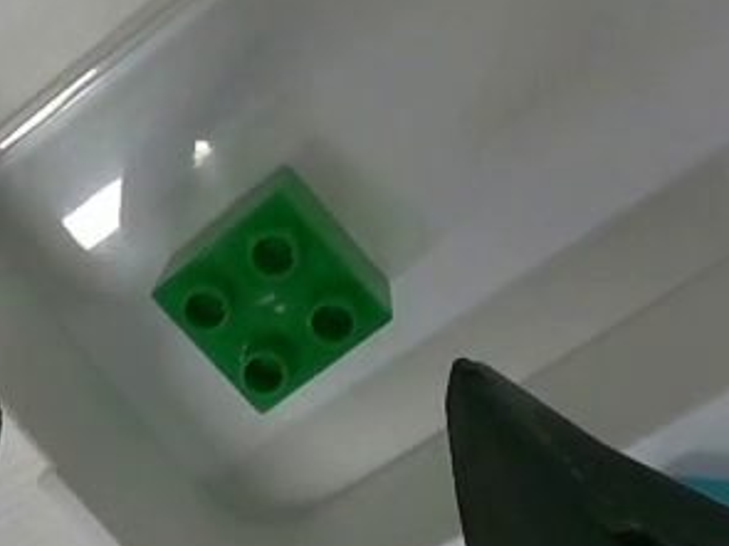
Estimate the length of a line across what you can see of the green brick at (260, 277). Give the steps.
True size ≈ 3.3 cm
Opposite edges: (215, 224), (333, 363)
Size in pixels = √((333 − 215)² + (363 − 224)²) = 182 px
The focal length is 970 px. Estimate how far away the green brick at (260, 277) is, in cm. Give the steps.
Depth = focal length × true size / size in pixels = 970 × 3.3 / 182 = 17.6 cm
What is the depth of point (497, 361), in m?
0.20
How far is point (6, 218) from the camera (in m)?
0.19
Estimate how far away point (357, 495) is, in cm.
20.4
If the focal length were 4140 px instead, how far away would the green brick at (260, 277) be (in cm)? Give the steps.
Depth = focal length × true size / size in pixels = 4140 × 3.3 / 182 = 75.1 cm
